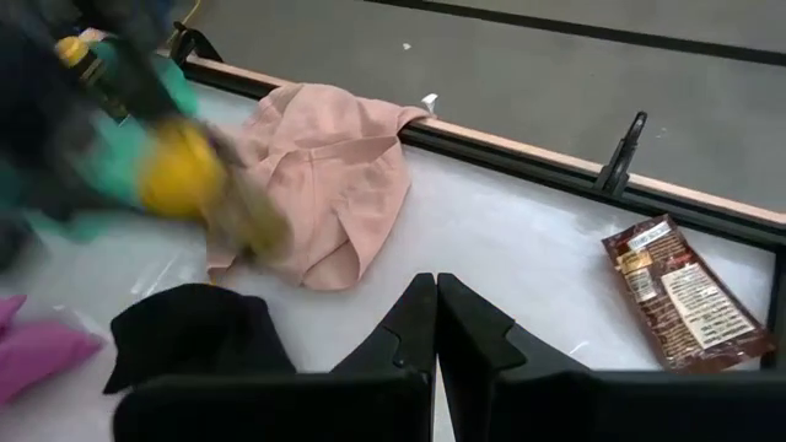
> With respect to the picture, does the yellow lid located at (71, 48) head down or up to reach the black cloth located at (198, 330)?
Down.
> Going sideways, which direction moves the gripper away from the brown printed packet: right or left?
Left.
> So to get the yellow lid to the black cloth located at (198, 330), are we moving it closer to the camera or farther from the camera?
Farther.
